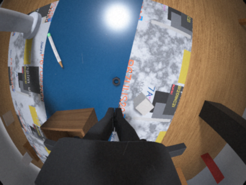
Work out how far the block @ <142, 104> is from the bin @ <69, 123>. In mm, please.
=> I'd say 155 mm.
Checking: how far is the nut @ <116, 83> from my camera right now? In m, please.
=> It's roughly 0.201 m from the lens.
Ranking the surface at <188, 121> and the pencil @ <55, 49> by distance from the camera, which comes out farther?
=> I think the surface at <188, 121>.
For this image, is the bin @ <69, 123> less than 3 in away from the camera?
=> no
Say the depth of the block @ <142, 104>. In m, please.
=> Looks like 0.179 m.
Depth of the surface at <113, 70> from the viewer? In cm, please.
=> Its depth is about 19.8 cm.
